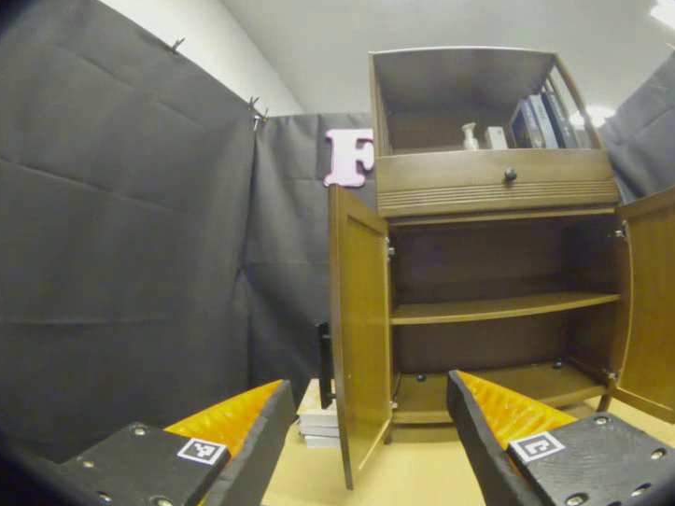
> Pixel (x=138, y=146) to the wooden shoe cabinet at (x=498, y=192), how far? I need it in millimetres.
about 1064 mm
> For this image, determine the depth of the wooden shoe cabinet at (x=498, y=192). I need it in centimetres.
about 57.6 cm
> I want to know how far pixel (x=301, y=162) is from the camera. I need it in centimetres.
about 138.6 cm
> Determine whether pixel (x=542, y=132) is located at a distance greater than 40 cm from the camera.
yes
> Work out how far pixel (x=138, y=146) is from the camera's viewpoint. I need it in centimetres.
about 76.8 cm
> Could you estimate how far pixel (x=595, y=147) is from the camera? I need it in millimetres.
about 517 mm
